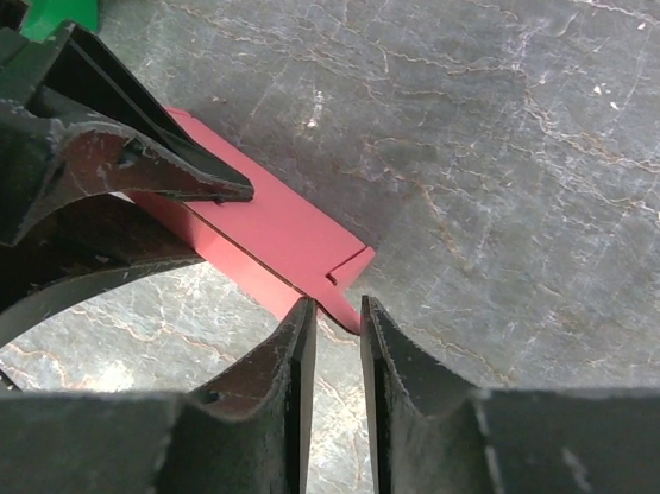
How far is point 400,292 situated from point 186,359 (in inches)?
5.06

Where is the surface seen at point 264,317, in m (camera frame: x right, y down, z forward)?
(-0.036, 0.039, 0.256)

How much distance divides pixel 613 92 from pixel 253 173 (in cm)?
17.2

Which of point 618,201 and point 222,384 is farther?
point 618,201

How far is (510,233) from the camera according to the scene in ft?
0.741

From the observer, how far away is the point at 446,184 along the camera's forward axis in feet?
0.757

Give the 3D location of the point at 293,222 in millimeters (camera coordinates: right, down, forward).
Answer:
(-15, -10, 195)

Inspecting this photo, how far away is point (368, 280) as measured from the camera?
0.243m

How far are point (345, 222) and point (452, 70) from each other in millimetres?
92

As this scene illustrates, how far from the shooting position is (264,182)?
0.216 meters

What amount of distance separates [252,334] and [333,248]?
3.54 inches

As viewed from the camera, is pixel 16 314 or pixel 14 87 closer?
pixel 14 87

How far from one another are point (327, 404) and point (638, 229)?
17.8 centimetres

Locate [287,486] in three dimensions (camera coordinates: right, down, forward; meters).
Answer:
(-0.007, 0.038, 0.073)

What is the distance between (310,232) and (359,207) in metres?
0.051

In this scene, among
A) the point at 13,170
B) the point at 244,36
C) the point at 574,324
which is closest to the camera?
the point at 13,170

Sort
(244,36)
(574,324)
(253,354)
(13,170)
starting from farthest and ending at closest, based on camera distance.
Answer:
(244,36), (574,324), (253,354), (13,170)

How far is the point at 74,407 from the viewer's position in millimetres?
34

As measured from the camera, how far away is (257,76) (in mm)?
247

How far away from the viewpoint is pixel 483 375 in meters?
0.234

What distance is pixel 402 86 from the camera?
9.12 inches

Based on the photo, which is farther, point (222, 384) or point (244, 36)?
point (244, 36)

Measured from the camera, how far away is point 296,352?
0.099 m
